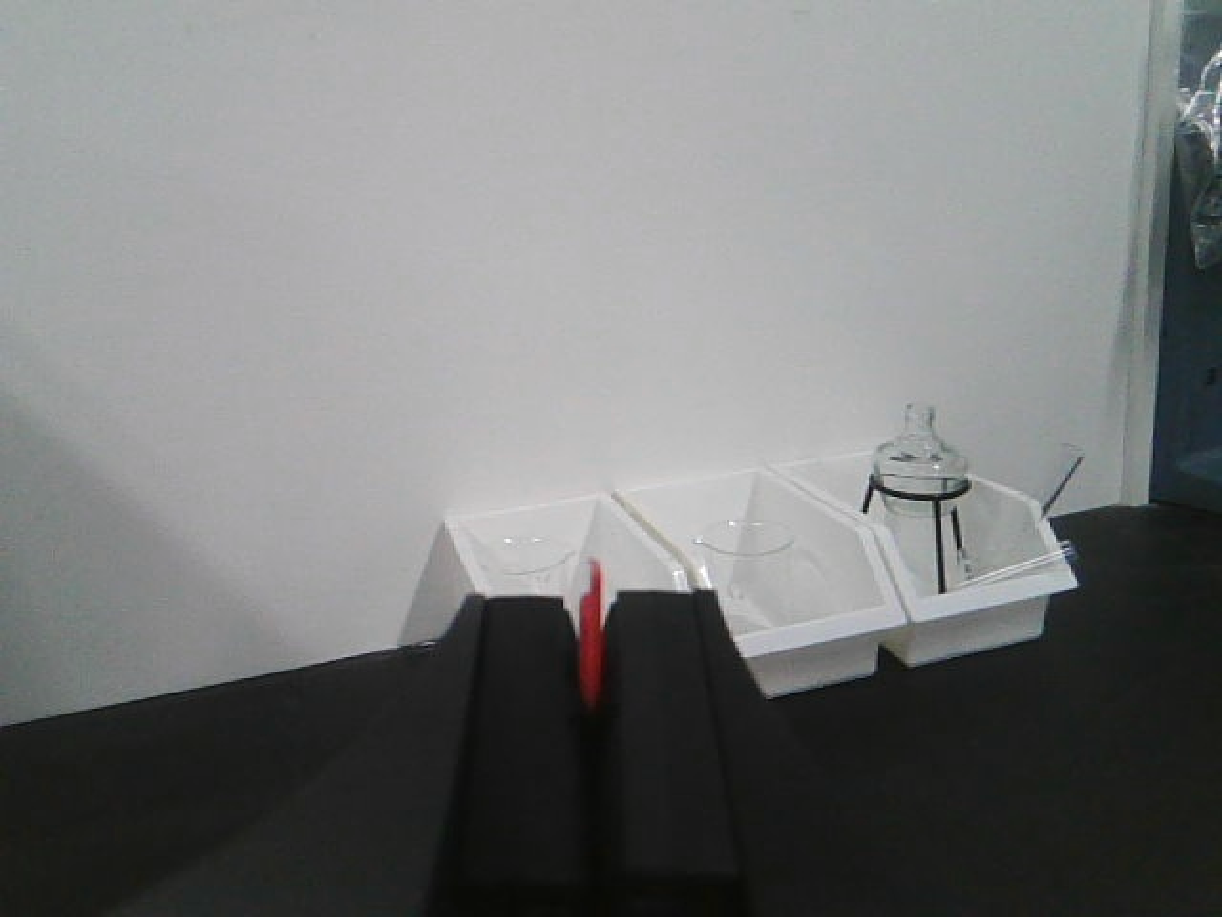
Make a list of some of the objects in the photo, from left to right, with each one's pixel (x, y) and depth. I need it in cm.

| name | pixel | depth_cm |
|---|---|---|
| white plastic bin | [592, 526] | 85.0 |
| white plastic bin | [837, 639] | 70.0 |
| white plastic bin | [1003, 526] | 81.2 |
| clear plastic bag | [1200, 123] | 93.8 |

